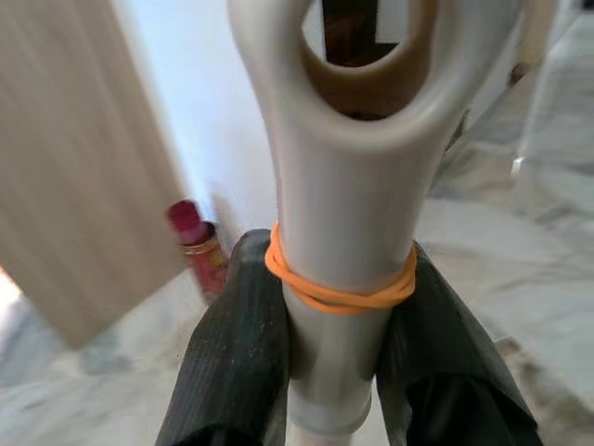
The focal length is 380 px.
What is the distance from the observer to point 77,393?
963 millimetres

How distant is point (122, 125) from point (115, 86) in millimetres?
92

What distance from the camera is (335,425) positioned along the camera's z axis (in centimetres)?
9.3

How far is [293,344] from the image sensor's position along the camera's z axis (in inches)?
2.71

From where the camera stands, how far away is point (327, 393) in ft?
0.27

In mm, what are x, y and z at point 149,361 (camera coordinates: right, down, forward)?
(-410, 378, 1014)

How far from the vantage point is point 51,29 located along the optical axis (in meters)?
0.79

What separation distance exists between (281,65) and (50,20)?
0.98 metres

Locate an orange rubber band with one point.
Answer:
(338, 294)

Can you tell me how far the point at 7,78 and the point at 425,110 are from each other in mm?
985

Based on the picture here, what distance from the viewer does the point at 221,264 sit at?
1.04 meters

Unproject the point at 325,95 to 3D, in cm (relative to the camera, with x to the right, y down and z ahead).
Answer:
(0.5, -2.5, 7.5)

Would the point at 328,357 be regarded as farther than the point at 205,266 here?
No

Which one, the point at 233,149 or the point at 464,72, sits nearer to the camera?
the point at 464,72

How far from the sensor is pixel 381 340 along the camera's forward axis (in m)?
0.07

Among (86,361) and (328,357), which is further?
(86,361)

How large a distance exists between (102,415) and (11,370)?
38.4 cm

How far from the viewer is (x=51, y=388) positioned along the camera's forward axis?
986 millimetres

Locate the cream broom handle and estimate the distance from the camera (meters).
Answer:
[348,168], 0.072 meters
